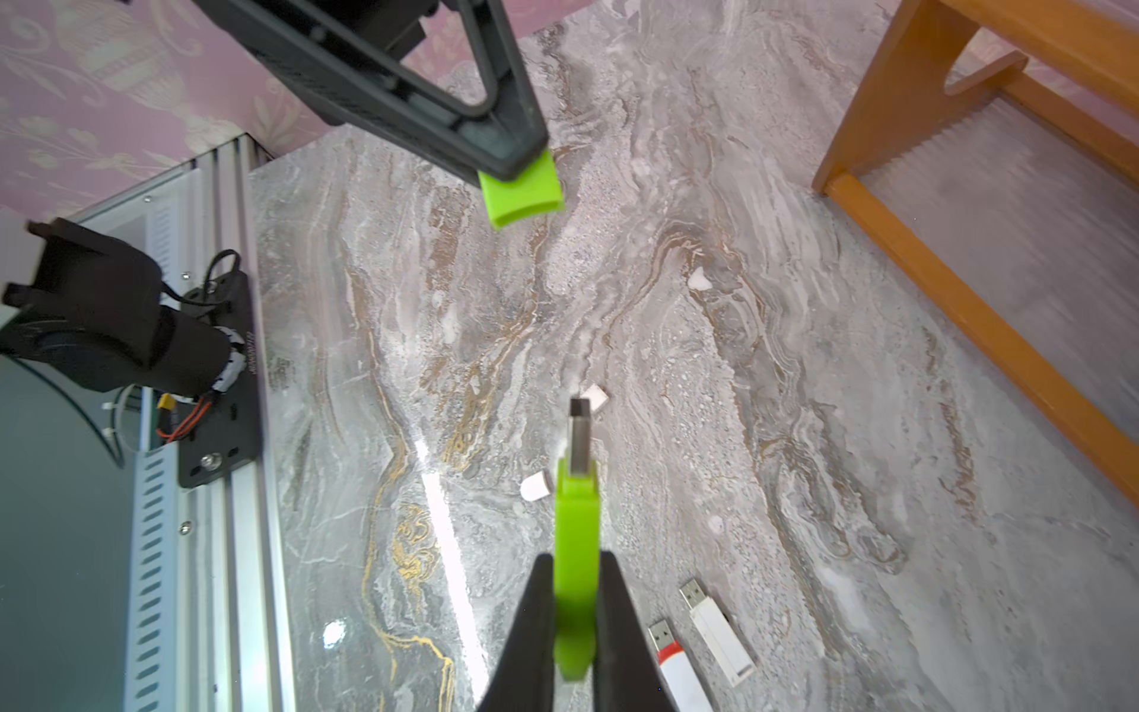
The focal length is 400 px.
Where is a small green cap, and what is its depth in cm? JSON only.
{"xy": [519, 199], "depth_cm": 9.4}
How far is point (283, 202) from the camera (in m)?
0.453
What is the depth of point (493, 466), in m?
0.309
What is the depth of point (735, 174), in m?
0.368
